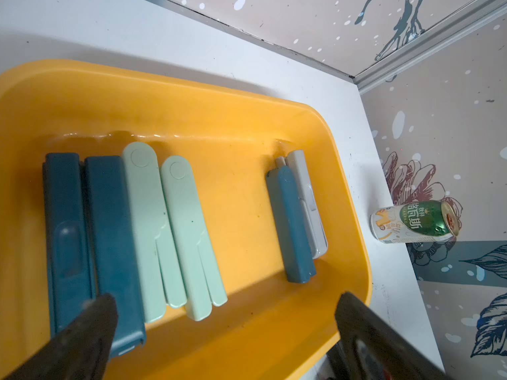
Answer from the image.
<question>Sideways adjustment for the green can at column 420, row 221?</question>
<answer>0.329m right or so.</answer>
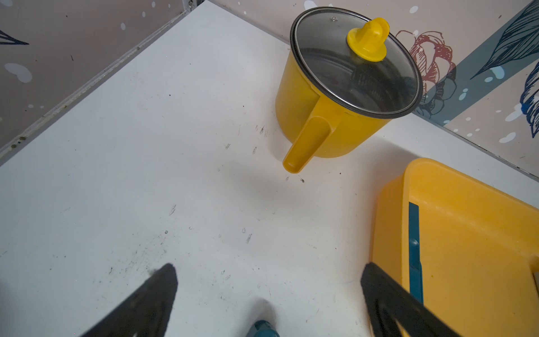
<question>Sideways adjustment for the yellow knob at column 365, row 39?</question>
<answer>0.104m right or so.</answer>
